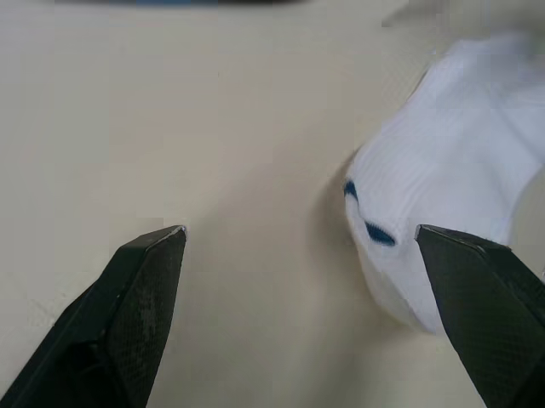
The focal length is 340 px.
The point at (x=362, y=146) vs the point at (x=241, y=240): is the first one farther from the camera? yep
the camera and the point at (x=276, y=245) less than 7.9 cm apart? nope
What's the depth of the point at (x=383, y=42) in this frame? approximately 20.8 cm
Compare the point at (x=422, y=215) with the point at (x=464, y=53): which one is closer to the camera? the point at (x=422, y=215)
At what distance from the camera does the point at (x=295, y=236) appear? approximately 13.0 cm
Distance between the point at (x=464, y=53) and the point at (x=422, y=215) please approximately 14.8 cm
